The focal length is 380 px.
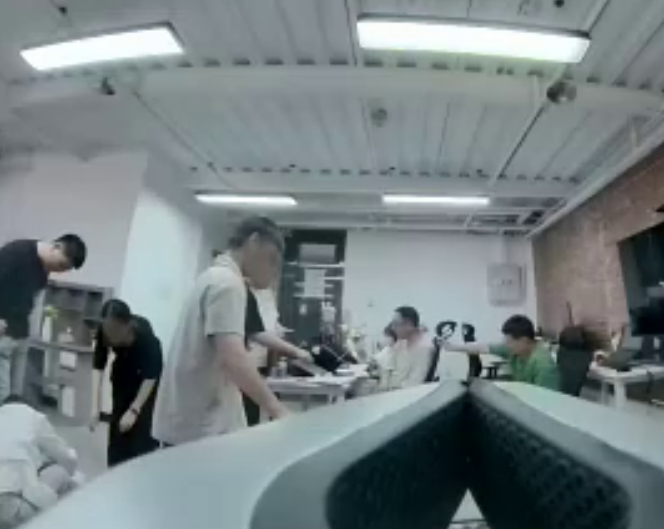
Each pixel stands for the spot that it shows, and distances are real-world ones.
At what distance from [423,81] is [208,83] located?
1.562 meters

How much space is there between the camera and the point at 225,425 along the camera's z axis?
132.7 centimetres

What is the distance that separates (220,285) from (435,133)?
2.704m

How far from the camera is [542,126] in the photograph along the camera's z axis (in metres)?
2.859

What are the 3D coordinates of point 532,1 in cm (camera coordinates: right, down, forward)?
(104.7, -149.2, 157.1)

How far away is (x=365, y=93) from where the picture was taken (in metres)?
2.454

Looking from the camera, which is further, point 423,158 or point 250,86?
point 423,158

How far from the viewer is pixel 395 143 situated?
361.3cm

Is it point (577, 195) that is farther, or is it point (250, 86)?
point (577, 195)

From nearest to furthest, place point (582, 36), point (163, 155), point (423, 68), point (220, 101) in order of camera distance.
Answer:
point (582, 36), point (423, 68), point (220, 101), point (163, 155)

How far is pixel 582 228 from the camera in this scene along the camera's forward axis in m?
3.642

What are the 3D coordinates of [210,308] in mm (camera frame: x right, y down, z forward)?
(-392, 144, 1279)

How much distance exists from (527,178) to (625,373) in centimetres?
278.8

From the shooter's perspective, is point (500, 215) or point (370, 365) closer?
point (370, 365)

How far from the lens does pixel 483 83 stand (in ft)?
7.346

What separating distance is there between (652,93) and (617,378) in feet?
7.263

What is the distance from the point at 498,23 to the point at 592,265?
10.203 feet

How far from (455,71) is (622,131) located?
6.328 feet

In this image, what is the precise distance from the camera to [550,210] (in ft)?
14.283

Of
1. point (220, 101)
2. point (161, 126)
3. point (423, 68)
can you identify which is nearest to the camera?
point (423, 68)

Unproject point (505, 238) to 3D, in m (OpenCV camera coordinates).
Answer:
(2.481, -0.337, 5.044)

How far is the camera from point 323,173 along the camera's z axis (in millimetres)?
4507

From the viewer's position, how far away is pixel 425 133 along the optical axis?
3317 mm
